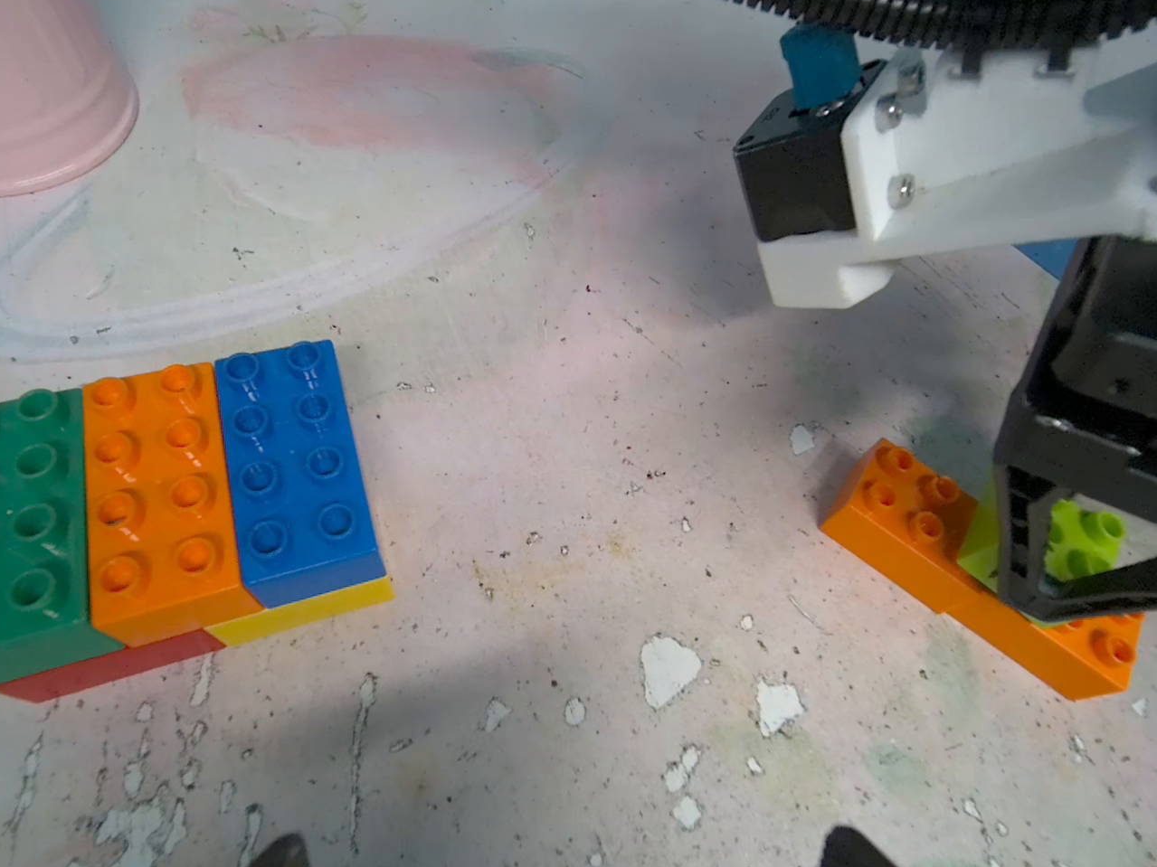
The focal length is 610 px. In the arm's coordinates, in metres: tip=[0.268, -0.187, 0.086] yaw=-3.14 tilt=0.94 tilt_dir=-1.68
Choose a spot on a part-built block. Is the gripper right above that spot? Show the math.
Part-built block: pixel (136, 661)
Spot straight below the gripper: (520, 831)
Gap right in the picture ≈ -0.103 m
Gap up in the picture ≈ 0.037 m
Picture right, in the arm's axes = (cos(yaw), sin(yaw)) = (cos(-3.14), sin(-3.14)) = (-1.000, -0.002)
Picture up, in the arm's axes = (-sin(yaw), cos(yaw)) = (0.002, -1.000)
Move = gap right * picture right + gap up * picture up = -0.103 * (-1.000, -0.002) + 0.037 * (0.002, -1.000) = (0.103, -0.037) m
Target = tip + move = (0.268, -0.187) + (0.103, -0.037) = (0.371, -0.224) m
Distance to move = sqrt(0.103^2 + (-0.037)^2) = 0.109 m
Lined up (within 0.02 m)? 0.109 >= 0.02, so no
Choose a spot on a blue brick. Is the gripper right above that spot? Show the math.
Blue brick: pixel (298, 494)
Spot straight below the gripper: (520, 831)
Gap right in the picture ≈ -0.063 m
Gap up in the picture ≈ 0.072 m
Picture right, in the arm's axes = (cos(yaw), sin(yaw)) = (cos(-3.14), sin(-3.14)) = (-1.000, -0.002)
Picture up, in the arm's axes = (-sin(yaw), cos(yaw)) = (0.002, -1.000)
Move = gap right * picture right + gap up * picture up = -0.063 * (-1.000, -0.002) + 0.072 * (0.002, -1.000) = (0.063, -0.072) m
Target = tip + move = (0.268, -0.187) + (0.063, -0.072) = (0.331, -0.259) m
Distance to move = sqrt(0.063^2 + (-0.072)^2) = 0.096 m
Lined up (within 0.02 m)? 0.096 >= 0.02, so no
